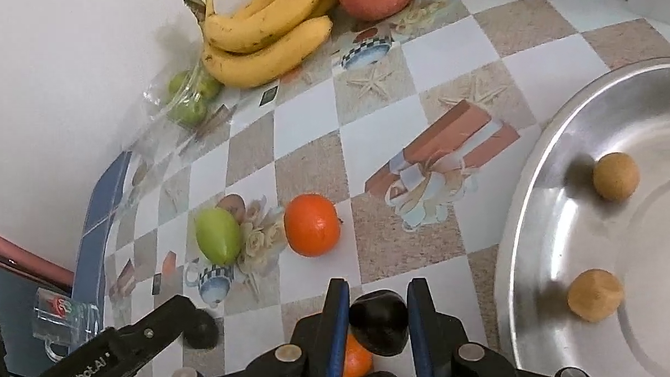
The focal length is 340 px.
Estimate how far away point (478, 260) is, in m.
0.176
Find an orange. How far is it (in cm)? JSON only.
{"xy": [312, 224], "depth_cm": 19.9}
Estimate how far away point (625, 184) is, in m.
0.133
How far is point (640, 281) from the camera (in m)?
0.129
